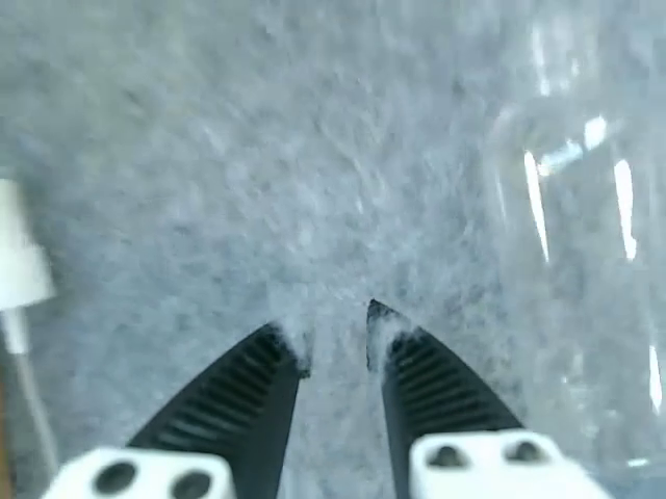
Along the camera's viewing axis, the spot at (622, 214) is 13.7 cm out.
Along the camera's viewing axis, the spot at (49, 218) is 15.1 cm out.
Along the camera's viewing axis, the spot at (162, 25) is 13.1 cm out.
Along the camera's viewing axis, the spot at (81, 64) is 13.6 cm out.
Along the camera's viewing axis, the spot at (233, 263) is 15.0 cm out.
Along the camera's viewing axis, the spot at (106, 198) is 14.7 cm out.
